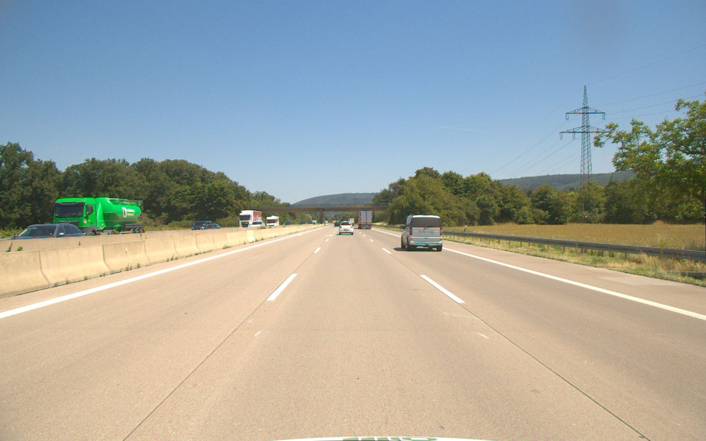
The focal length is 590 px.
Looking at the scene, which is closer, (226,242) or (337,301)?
(337,301)

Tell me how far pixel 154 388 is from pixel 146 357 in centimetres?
131

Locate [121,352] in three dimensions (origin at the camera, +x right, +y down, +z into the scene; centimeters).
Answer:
(-276, 150, 692)

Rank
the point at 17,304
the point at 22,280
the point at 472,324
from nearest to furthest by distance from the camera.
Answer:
the point at 472,324
the point at 17,304
the point at 22,280

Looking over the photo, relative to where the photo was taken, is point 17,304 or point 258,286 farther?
point 258,286

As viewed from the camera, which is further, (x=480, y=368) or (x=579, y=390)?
(x=480, y=368)

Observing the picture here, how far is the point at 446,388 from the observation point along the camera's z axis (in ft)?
18.1

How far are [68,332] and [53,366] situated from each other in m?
2.17

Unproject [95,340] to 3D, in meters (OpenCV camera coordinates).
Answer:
(-3.35, 1.49, 7.53)

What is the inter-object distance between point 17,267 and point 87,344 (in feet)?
20.3

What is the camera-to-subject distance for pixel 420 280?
15.7m

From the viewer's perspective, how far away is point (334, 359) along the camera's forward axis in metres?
6.70

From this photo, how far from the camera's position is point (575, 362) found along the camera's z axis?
6.57m

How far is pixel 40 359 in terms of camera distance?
6558mm

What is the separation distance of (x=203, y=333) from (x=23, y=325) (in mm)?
2791

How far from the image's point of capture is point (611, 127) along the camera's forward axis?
1314 inches

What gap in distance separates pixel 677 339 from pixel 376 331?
4046 millimetres

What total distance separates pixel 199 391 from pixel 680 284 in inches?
548

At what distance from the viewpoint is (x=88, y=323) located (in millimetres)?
8838

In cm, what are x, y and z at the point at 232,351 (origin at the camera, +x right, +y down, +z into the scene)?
(-150, 152, 704)

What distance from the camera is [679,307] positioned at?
439 inches

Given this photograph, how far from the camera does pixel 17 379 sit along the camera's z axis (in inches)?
226

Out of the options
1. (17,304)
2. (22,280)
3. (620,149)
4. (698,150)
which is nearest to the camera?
(17,304)
